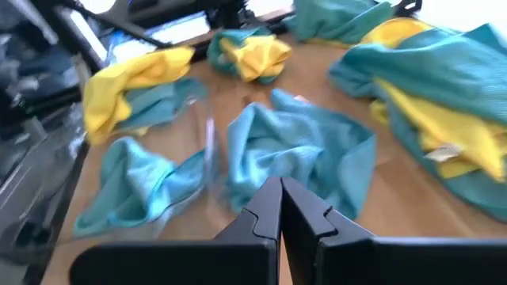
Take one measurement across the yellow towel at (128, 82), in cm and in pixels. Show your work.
Actual span ≈ 20.8 cm
Opposite edges: (84, 120), (171, 48)
Span in pixels = sqrt((171 - 84)^2 + (120 - 48)^2) = 113 px
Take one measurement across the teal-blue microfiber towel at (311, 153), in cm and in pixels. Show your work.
Actual span ≈ 18.7 cm
Opposite edges: (228, 148), (375, 157)
Span in pixels = sqrt((375 - 228)^2 + (157 - 148)^2) = 147 px
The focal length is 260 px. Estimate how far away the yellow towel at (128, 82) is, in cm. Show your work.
Depth = focal length * actual span / span in pixels = 260 * 20.8 / 113 = 47.9 cm
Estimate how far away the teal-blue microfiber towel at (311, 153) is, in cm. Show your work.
Depth = focal length * actual span / span in pixels = 260 * 18.7 / 147 = 33.1 cm
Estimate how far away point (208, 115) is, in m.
0.491
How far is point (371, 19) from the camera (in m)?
0.520
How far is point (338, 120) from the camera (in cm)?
38.9
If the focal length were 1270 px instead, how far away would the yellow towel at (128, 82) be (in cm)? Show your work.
Depth = focal length * actual span / span in pixels = 1270 * 20.8 / 113 = 233.8 cm
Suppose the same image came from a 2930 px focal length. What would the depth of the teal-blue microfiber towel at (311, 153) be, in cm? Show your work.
Depth = focal length * actual span / span in pixels = 2930 * 18.7 / 147 = 372.7 cm
